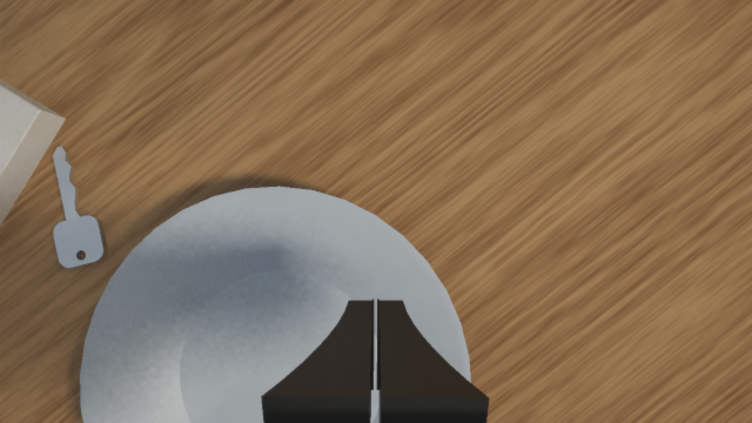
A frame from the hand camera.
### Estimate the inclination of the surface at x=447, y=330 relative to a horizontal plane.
22°.

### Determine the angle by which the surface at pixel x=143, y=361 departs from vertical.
66°.

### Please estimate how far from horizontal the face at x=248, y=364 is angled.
0°.

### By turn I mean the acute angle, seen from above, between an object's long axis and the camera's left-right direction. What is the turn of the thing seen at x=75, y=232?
76°.

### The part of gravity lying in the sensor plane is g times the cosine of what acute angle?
85°.

